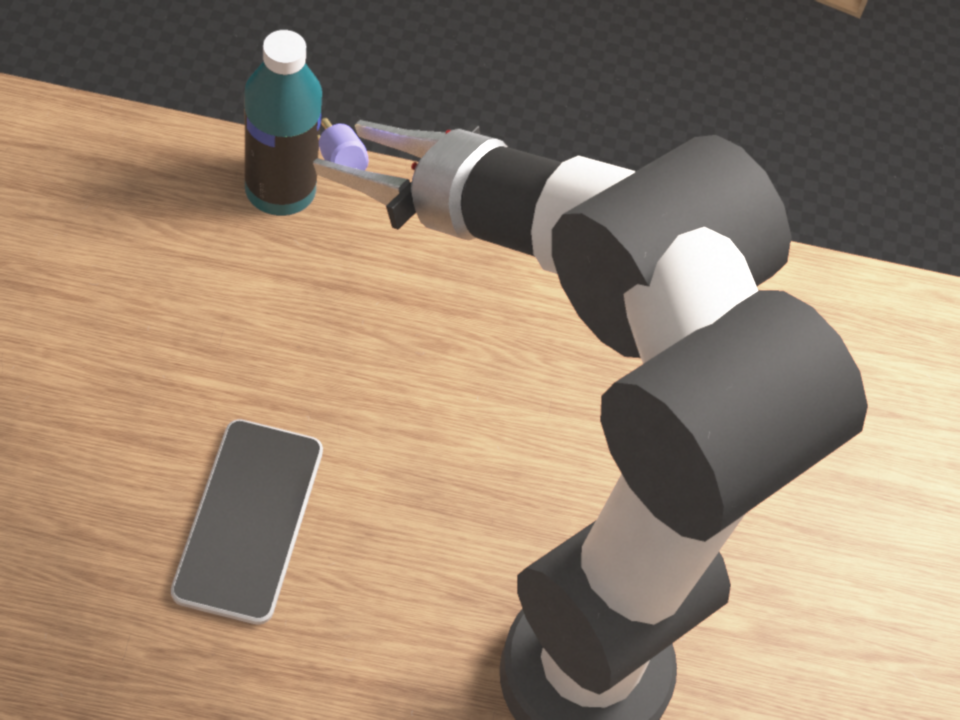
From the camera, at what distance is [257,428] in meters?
1.295

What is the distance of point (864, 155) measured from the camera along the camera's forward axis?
2700 millimetres

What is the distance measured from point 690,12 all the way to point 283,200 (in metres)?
1.564

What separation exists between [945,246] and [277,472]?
1.604 m

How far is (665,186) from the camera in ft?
3.136

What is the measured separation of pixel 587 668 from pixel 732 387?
29.8cm

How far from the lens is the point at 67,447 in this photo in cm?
127.8

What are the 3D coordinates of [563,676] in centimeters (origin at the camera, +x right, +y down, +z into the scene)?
(5.5, 20.7, 116.4)

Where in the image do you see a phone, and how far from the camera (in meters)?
(247, 522), 1.255 meters

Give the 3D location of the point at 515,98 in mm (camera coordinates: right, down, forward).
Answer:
(53, -393, 2681)

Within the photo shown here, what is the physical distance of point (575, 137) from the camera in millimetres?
2655

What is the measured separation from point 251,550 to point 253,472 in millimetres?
61

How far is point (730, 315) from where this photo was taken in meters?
0.888

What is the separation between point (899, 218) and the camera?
2.644 meters

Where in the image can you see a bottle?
(282, 128)

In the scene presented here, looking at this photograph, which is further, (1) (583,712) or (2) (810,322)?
(1) (583,712)

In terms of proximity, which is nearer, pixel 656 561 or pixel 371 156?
pixel 656 561

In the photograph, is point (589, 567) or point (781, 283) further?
point (781, 283)

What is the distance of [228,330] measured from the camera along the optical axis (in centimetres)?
134.4
